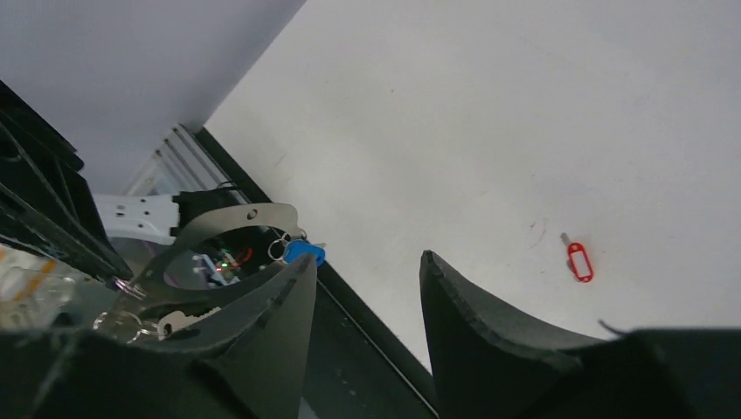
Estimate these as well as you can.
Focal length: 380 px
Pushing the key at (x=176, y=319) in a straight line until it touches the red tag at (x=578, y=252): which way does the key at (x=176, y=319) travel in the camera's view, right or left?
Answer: Right.
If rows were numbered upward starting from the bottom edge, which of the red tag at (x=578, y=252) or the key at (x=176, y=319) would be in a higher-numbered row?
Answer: The red tag.
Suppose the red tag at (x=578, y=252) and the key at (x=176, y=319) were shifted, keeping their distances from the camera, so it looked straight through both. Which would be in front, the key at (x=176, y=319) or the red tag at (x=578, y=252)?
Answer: The key.
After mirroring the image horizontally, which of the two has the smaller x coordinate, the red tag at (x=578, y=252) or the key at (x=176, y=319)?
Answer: The red tag.
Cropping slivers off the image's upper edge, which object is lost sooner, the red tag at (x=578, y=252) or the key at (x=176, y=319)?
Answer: The red tag.
